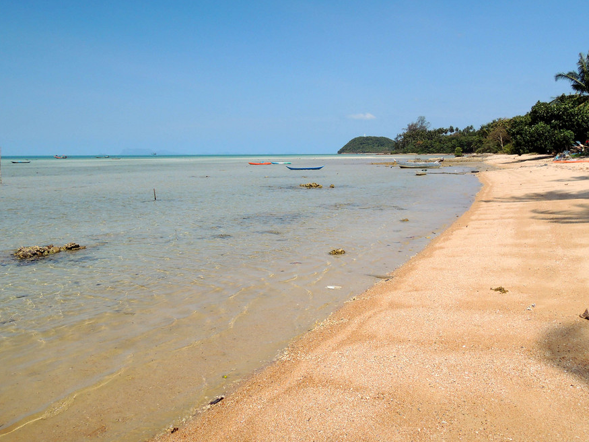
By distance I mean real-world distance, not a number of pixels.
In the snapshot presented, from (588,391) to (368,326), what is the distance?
7.77 feet

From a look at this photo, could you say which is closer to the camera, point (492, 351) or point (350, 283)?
point (492, 351)

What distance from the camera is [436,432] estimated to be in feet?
9.55

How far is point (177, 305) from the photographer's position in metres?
6.60

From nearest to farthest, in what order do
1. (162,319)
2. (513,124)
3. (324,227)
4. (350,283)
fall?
(162,319)
(350,283)
(324,227)
(513,124)

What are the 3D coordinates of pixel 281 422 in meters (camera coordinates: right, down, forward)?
(-0.12, 1.71, 3.26)

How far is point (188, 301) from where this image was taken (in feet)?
22.2

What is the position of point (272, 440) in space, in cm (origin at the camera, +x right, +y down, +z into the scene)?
(-17, 174, 303)

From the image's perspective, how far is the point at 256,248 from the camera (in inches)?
418

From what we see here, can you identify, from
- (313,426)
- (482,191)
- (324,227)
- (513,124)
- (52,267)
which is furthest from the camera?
(513,124)

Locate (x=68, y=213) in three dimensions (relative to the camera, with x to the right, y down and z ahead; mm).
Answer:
(-10436, -317, 17389)

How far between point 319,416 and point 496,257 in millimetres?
6203

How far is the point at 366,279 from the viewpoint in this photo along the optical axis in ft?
25.4

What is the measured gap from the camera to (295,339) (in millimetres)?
5225

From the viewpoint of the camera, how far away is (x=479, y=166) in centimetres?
5601

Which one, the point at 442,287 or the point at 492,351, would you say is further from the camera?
the point at 442,287

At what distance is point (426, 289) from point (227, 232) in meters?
7.97

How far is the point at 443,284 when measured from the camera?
6550mm

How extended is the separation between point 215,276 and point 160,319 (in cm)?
224

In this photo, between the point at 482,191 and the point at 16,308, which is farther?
the point at 482,191

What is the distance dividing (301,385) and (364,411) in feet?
2.56

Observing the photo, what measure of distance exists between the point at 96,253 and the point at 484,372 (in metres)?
9.73

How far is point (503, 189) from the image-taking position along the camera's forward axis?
74.0 ft
